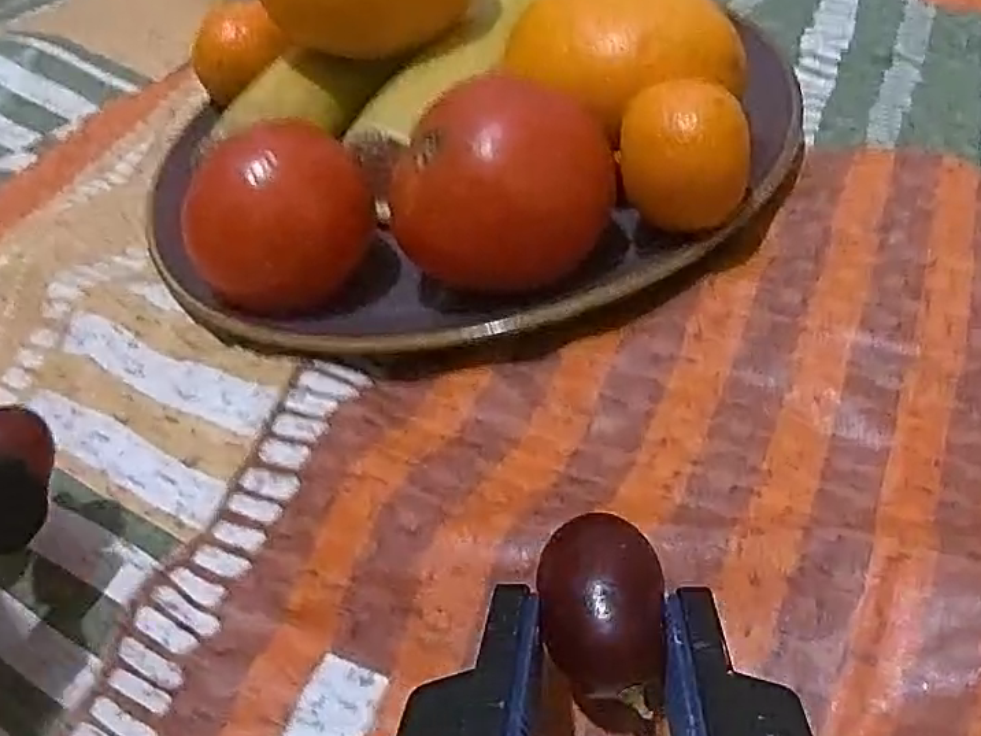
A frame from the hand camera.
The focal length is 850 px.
<question>Looking at the picture, what's the actual width of the small orange seen at (688, 143) in centimetres? Number only.</question>
<answer>2.8</answer>
